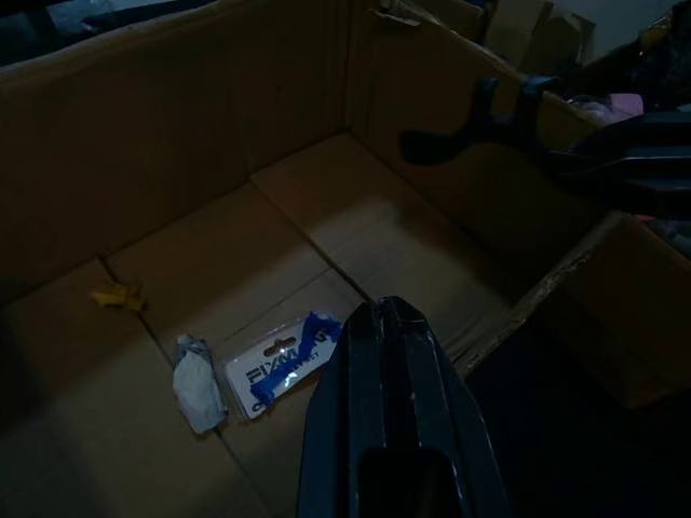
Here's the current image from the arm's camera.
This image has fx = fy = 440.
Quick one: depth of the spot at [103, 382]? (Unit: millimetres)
327

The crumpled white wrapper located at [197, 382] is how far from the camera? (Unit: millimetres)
326

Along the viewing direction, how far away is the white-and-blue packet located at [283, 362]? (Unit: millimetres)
348

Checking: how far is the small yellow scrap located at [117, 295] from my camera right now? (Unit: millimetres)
351

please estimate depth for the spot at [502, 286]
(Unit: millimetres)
407

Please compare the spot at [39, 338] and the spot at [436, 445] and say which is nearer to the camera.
spot at [436, 445]

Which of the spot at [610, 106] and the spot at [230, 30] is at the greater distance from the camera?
spot at [610, 106]

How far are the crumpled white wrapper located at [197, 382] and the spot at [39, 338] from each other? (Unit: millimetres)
131

